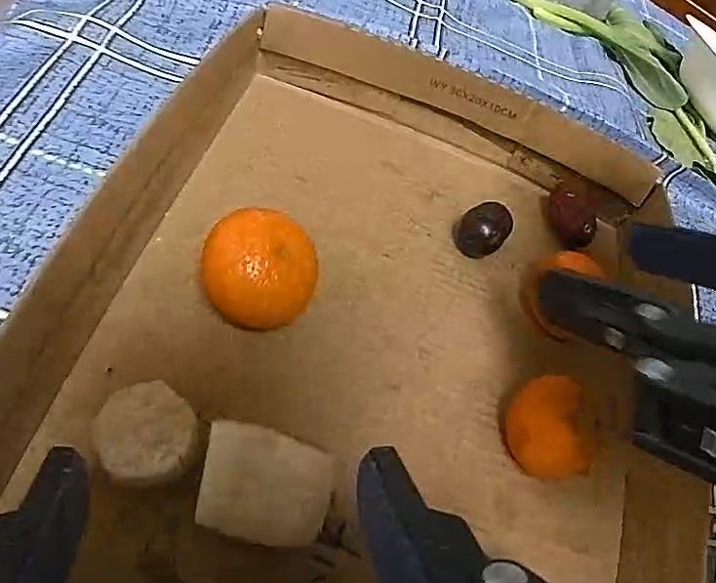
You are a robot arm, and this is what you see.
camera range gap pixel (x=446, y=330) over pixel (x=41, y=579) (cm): 13.8
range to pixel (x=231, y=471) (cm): 13.4
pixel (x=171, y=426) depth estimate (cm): 14.3
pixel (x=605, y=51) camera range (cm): 42.1
